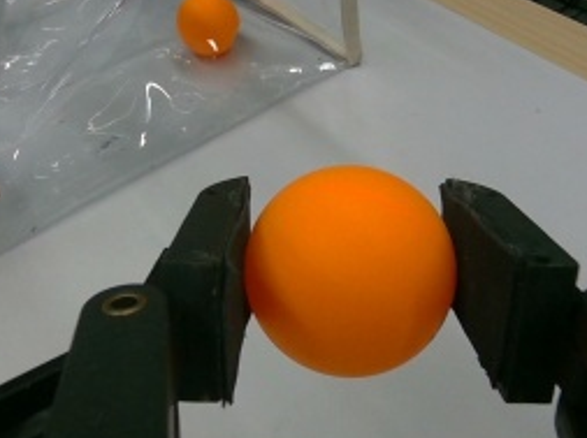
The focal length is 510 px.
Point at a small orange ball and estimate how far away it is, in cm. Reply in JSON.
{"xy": [209, 22], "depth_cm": 31.2}
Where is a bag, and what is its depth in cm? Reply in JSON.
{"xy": [38, 91], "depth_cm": 31.1}
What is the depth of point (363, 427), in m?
0.181
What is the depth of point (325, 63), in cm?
33.0
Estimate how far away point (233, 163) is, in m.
0.270
